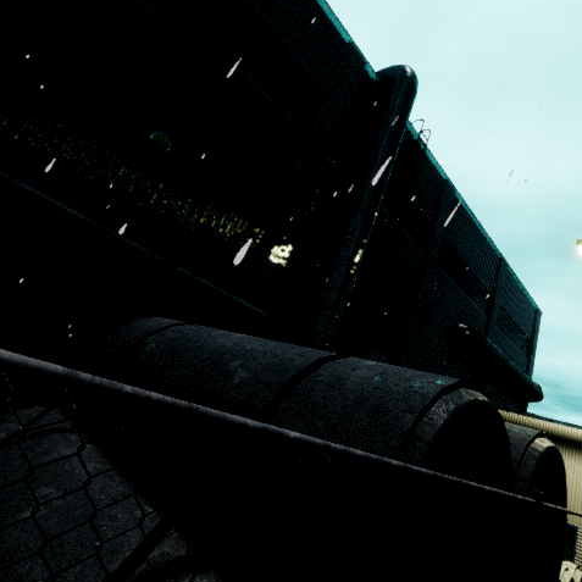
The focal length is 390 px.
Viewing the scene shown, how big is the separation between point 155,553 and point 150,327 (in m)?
3.67

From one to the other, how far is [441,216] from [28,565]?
1792 cm

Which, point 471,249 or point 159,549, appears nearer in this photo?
point 159,549

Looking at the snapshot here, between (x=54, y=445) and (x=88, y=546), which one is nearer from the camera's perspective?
(x=88, y=546)

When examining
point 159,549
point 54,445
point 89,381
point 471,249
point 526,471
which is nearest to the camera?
point 89,381

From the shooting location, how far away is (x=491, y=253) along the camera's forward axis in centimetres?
2200

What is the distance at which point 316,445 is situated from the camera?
1486mm

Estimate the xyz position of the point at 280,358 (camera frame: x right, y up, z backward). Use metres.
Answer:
(-0.08, -0.64, -3.89)

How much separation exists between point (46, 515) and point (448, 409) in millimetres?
3268

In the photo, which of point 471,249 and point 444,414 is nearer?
point 444,414

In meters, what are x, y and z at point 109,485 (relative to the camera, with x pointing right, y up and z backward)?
(-1.61, -1.75, -3.86)

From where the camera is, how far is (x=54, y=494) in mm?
3710

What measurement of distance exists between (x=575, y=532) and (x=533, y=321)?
811 inches

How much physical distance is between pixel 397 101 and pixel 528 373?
73.6 feet

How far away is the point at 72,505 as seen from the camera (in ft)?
11.6

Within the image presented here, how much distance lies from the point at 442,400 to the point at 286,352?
173cm

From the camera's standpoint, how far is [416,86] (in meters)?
13.6

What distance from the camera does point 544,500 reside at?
4767 mm

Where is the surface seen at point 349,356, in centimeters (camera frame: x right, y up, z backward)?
(58, -62, -372)

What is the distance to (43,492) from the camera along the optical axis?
379 cm

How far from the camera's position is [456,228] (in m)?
19.1

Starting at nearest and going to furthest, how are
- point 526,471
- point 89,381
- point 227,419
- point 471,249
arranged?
point 89,381
point 227,419
point 526,471
point 471,249

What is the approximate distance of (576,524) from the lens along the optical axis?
395 inches
